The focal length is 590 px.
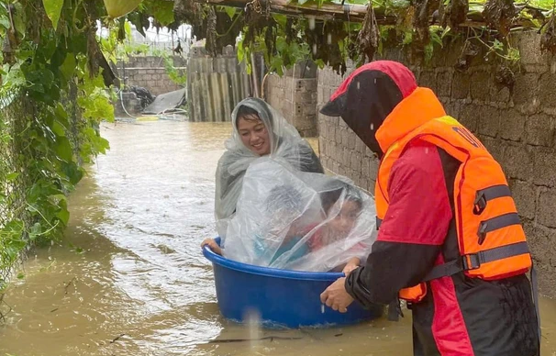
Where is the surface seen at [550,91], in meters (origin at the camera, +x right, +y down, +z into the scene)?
(1.66, -0.53, 3.53)

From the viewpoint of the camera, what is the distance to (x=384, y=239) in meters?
2.17

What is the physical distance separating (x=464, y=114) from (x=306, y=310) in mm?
2231

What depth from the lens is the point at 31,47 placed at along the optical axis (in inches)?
168

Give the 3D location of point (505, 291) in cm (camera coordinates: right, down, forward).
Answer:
(86, 43, 220)

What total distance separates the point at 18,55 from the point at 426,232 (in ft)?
11.0

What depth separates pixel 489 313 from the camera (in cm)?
217

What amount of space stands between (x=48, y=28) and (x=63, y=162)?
3.84 feet

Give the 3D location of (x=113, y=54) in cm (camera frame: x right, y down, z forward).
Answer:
(-200, -150, 722)

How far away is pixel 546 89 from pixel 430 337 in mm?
2007

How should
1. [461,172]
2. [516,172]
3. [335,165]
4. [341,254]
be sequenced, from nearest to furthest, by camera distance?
1. [461,172]
2. [341,254]
3. [516,172]
4. [335,165]

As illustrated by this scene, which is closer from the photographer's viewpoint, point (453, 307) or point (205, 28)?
point (453, 307)

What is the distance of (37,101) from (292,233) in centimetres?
239

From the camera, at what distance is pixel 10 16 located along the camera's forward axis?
3.47m

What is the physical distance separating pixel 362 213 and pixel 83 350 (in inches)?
68.4

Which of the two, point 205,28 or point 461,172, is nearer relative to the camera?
point 461,172

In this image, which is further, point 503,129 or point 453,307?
point 503,129

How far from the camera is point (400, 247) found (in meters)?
2.15

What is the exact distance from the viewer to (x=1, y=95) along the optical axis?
3.72m

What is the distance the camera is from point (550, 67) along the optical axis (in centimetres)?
353

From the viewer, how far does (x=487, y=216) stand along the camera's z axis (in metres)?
2.13

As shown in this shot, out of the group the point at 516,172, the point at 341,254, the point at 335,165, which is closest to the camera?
the point at 341,254

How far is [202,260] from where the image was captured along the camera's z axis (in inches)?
192
